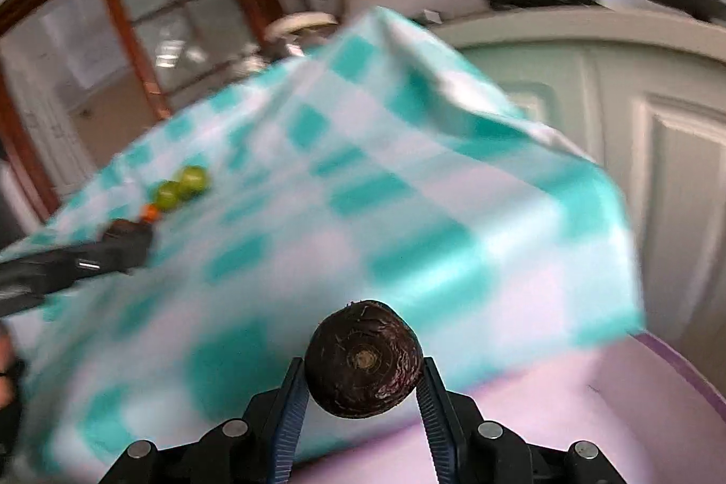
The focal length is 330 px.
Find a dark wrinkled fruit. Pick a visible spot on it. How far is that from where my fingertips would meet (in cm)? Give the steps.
Where the fingertips would meet: pixel (362, 375), depth ≈ 12.9 cm
Dark wrinkled fruit: pixel (365, 355), depth ≈ 10.8 cm
Ahead = object depth - fingertip depth = 10.8 - 12.9 = -2.1 cm
Right of the fingertips ≈ 0.1 cm
Down from the fingertips ≈ -1.3 cm
Distance = √(ahead² + right² + down²) = √((-2.1)² + 0.1² + (-1.3)²) = 2.5 cm
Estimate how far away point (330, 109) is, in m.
0.371
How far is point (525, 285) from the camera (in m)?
0.166
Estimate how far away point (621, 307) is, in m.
0.167
